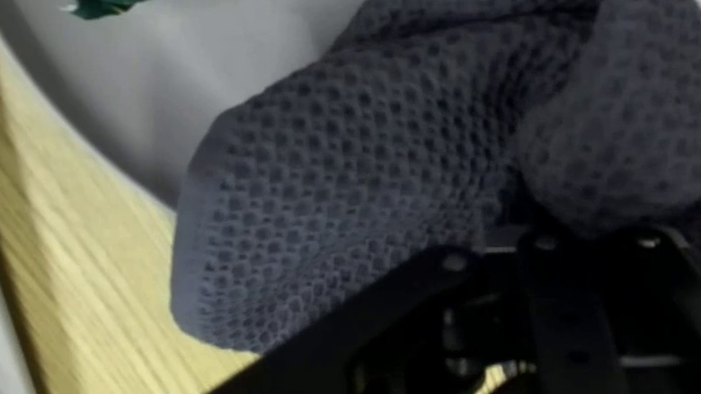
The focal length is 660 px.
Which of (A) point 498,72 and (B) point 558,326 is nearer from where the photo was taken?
(B) point 558,326

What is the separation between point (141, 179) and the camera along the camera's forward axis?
0.694 feet

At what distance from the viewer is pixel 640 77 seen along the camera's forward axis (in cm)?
11.4

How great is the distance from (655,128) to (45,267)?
0.706 feet

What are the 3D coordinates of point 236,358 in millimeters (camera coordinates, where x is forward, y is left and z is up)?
(271, 43, -62)

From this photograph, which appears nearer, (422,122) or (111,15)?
(422,122)

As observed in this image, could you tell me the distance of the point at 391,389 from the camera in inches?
4.20

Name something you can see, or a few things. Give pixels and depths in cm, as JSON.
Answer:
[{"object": "dark cloth", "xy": [370, 160], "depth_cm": 14.2}]

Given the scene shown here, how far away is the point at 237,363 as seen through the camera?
0.27 metres

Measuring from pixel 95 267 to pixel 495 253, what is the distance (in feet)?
0.57

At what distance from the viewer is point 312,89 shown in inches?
5.61

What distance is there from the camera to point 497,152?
0.472 feet

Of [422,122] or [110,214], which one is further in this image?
[110,214]

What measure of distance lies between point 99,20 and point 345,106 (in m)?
0.09

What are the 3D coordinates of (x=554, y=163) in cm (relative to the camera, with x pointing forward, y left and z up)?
(12.4, -4.0, 0.6)

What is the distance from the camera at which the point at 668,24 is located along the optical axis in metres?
0.12

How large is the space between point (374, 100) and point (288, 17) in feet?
0.22

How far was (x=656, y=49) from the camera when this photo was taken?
0.12 metres
